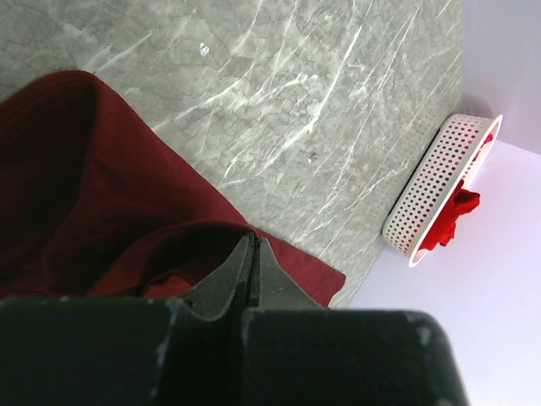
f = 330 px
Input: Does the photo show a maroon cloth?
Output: yep
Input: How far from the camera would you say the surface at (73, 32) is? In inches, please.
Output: Its depth is about 5.4 in.
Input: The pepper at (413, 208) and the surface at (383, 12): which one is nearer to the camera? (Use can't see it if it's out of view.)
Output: can't see it
